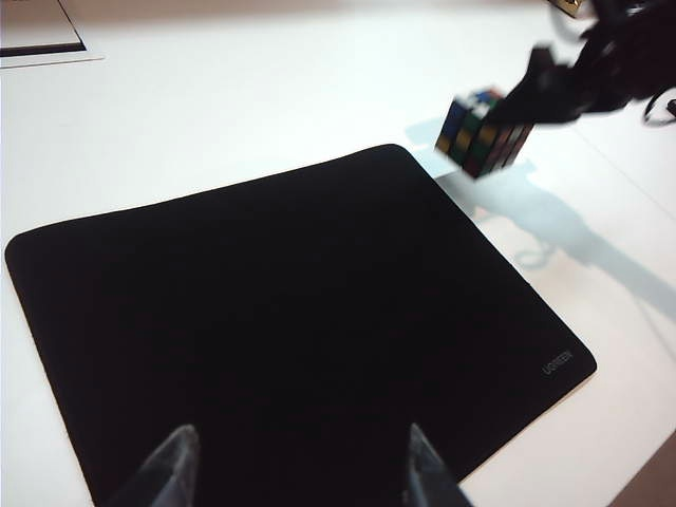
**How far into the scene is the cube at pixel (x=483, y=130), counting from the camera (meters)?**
0.424 meters

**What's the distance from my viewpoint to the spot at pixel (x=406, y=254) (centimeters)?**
41.9 centimeters

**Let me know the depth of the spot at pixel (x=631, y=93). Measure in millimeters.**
348 millimeters

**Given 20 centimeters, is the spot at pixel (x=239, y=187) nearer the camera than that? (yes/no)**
No

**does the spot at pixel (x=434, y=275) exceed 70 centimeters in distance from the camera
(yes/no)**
No

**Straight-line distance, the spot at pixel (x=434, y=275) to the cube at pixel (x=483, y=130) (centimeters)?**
13.6 centimeters

